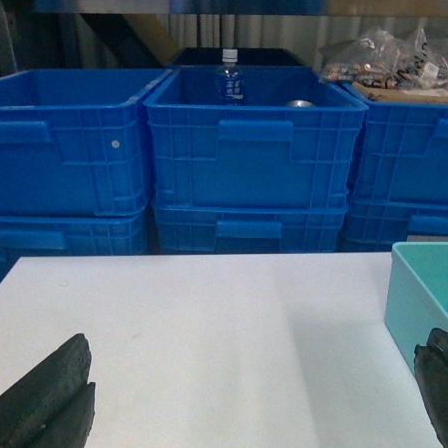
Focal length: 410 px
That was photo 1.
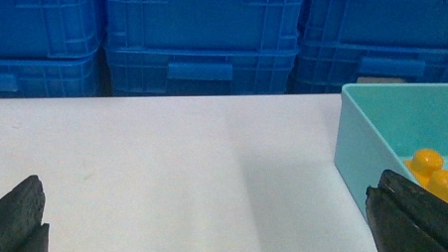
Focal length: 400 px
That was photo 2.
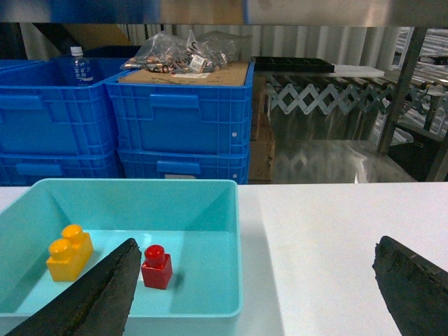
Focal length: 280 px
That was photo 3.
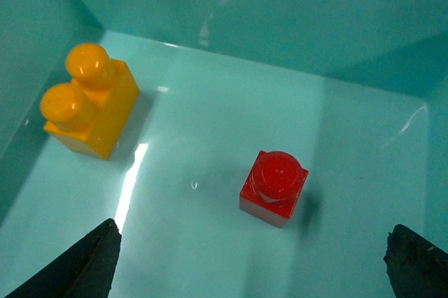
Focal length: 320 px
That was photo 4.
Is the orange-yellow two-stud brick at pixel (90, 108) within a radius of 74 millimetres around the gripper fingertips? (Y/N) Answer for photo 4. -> N.
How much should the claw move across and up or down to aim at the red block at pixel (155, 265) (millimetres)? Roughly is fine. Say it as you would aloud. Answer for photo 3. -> Left one hundred seven millimetres; down two hundred fifteen millimetres.
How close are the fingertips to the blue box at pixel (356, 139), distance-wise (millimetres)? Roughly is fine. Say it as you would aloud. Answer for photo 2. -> Three hundred sixty millimetres.
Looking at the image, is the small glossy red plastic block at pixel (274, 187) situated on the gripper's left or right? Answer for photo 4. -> Right.
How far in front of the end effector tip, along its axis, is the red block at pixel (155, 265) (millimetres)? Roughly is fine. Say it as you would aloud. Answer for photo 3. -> One hundred seventy-nine millimetres.
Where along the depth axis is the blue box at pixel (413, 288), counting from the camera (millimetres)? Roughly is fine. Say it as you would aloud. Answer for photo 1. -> Three hundred ninety-one millimetres.
